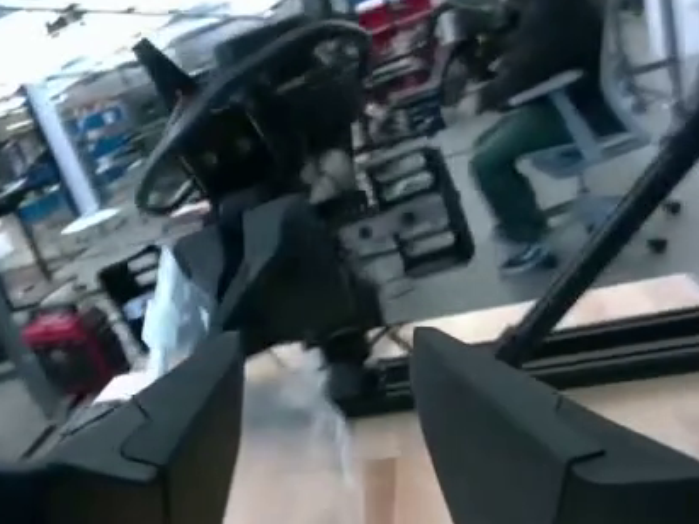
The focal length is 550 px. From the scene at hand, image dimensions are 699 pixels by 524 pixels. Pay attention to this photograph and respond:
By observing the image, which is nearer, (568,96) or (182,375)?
(182,375)

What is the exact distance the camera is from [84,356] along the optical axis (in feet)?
8.567

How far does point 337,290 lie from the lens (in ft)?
0.830

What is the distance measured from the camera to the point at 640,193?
1.499ft

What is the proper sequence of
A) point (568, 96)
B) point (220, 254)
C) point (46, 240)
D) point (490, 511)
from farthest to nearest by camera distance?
point (46, 240) → point (568, 96) → point (220, 254) → point (490, 511)

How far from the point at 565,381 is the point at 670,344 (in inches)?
3.66

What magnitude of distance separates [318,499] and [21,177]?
474.8 centimetres

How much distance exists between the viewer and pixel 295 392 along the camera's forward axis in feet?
1.992

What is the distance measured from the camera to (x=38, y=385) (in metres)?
2.268

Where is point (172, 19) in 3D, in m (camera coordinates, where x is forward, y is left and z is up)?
(4.753, 1.589, 2.181)

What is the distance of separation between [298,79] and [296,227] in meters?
0.117

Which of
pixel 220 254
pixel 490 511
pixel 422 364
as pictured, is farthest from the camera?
pixel 220 254

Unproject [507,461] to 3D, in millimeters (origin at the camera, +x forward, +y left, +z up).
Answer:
(72, -20, -25)

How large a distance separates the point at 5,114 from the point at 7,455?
3.213 m

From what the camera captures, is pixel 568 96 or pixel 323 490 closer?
pixel 323 490

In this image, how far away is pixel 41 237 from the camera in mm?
4465

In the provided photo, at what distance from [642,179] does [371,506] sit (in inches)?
13.36

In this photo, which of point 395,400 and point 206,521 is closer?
point 206,521

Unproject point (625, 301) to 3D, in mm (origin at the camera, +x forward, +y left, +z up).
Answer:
(626, -291, -42)

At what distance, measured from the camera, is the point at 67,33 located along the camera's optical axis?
4487 millimetres

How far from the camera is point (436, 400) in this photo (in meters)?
0.095

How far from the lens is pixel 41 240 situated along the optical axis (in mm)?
4474

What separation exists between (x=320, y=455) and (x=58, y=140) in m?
3.574
